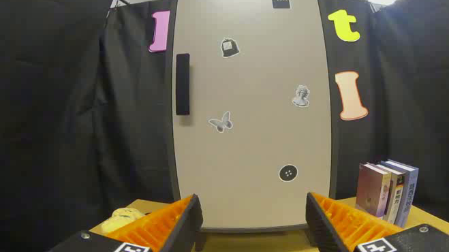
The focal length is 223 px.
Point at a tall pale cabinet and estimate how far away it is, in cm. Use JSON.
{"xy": [253, 95], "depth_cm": 46.1}
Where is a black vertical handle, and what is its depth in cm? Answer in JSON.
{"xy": [182, 84], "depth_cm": 44.7}
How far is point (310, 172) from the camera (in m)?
0.46
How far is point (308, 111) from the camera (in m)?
0.46
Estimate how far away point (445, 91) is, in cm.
76.9
